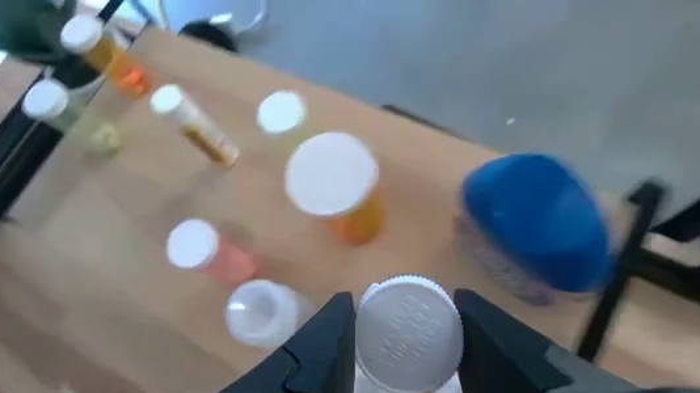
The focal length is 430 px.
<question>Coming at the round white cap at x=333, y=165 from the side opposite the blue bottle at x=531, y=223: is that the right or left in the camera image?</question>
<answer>left</answer>
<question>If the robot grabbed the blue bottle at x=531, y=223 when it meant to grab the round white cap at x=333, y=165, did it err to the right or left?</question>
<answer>right</answer>
